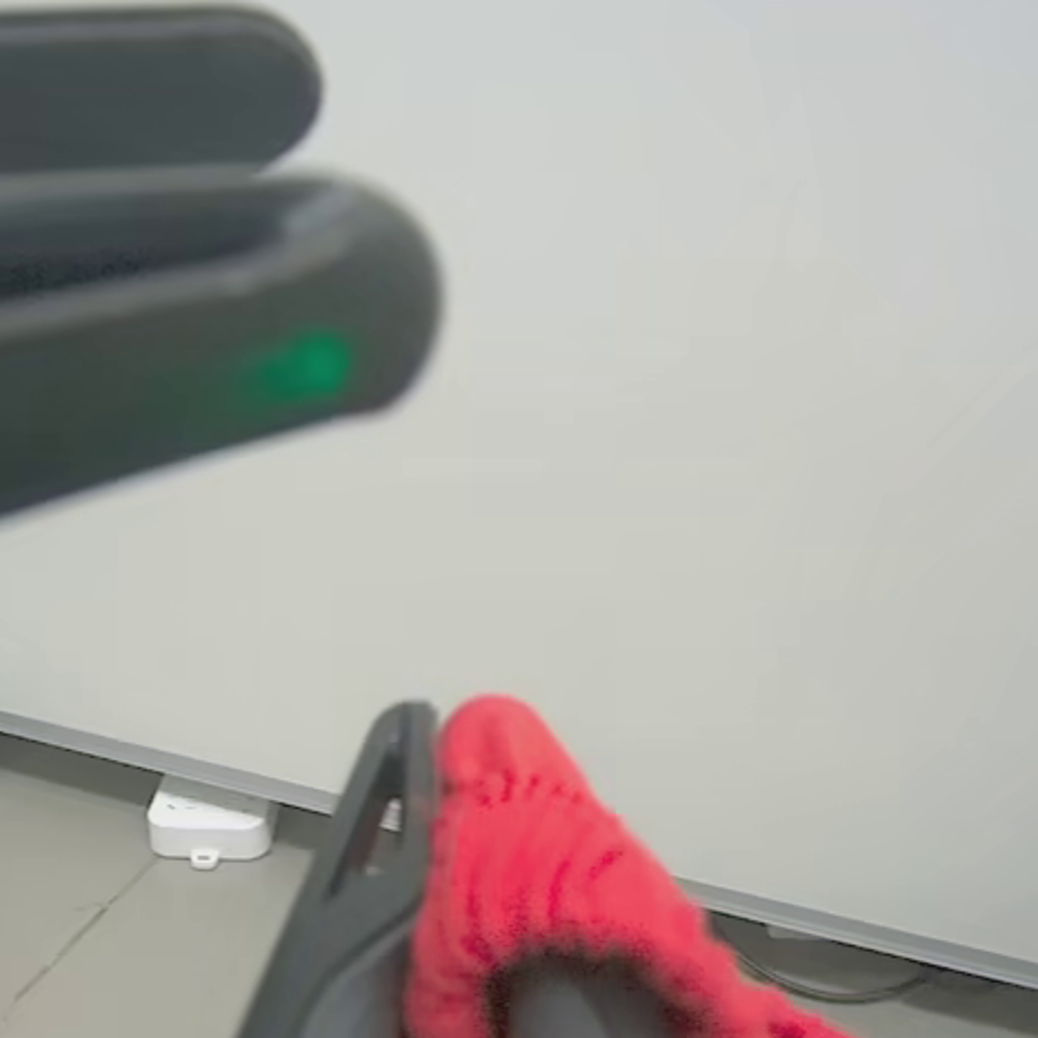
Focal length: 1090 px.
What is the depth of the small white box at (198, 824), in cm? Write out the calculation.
Physical span ≈ 9.5 cm
Endpoints: (150, 811), (270, 845)
Apparent span = √((270 − 150)² + (845 − 811)²) = 125 px
Distance from the camera = focal length × physical span ÷ apparent span = 1090 × 9.5 ÷ 125 = 82.8 cm
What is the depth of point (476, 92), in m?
0.504
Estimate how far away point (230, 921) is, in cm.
77.4
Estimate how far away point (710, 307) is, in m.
0.518
